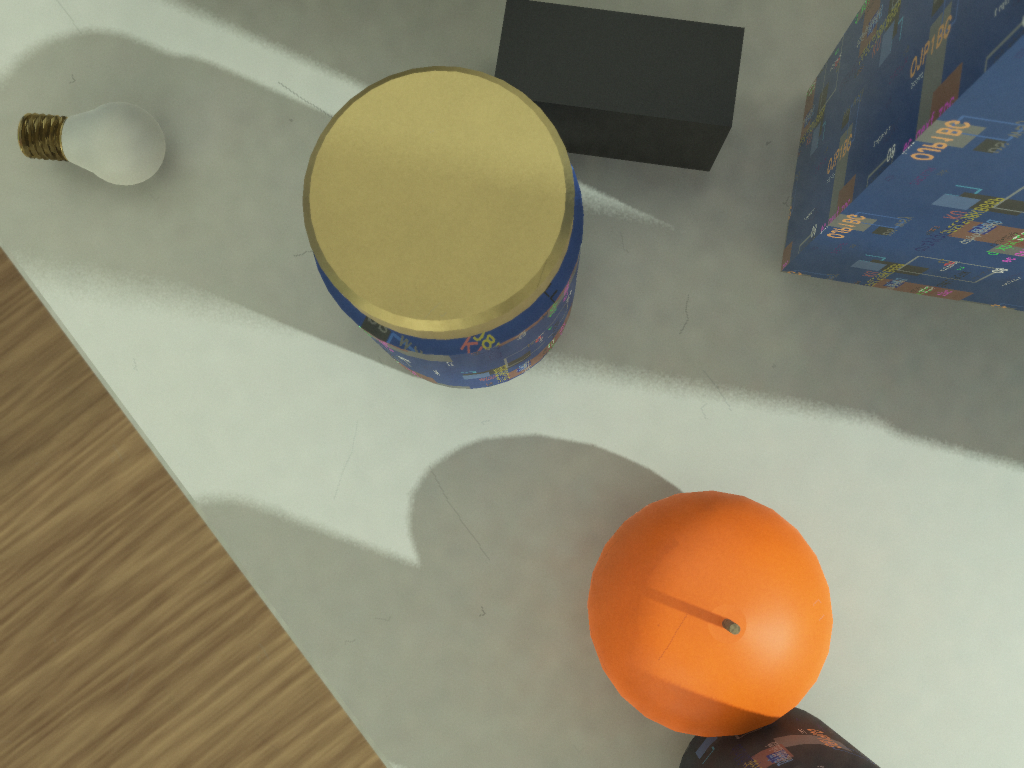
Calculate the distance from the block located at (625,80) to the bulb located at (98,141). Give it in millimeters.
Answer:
155 mm.
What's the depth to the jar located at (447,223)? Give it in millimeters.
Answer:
219 mm.
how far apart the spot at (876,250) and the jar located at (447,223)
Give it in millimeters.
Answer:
125 mm.
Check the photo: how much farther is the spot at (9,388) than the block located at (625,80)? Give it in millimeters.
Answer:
856 mm.
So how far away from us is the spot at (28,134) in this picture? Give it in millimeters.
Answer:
307 mm.
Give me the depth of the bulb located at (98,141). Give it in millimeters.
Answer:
299 mm.
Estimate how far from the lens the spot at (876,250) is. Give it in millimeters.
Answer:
273 mm.
